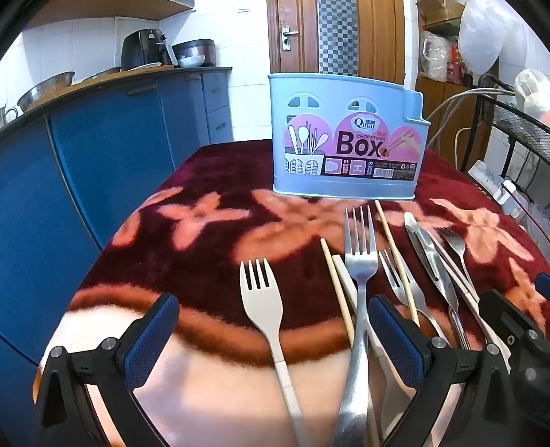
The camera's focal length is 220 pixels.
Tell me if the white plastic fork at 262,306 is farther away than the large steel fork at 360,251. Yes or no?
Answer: No
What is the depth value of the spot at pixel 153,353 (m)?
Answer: 0.071
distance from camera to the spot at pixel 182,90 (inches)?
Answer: 31.0
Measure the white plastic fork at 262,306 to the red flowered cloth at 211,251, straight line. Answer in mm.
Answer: 69
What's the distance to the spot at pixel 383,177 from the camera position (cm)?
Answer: 24.1
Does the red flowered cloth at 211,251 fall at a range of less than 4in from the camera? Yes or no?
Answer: No
